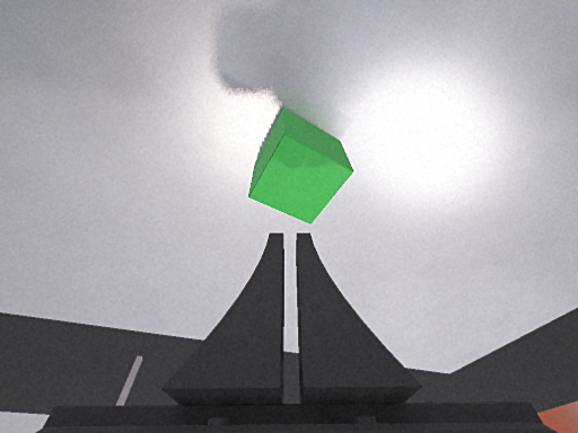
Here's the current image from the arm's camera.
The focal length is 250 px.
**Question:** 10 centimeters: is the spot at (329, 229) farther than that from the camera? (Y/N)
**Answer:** Y

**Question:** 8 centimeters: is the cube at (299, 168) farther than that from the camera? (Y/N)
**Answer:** Y

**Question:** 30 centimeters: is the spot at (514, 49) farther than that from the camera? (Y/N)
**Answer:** N

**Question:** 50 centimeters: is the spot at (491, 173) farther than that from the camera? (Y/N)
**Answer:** N

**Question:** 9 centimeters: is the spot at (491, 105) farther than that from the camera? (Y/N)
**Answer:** Y

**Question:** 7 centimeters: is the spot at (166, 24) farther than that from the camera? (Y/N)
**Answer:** Y

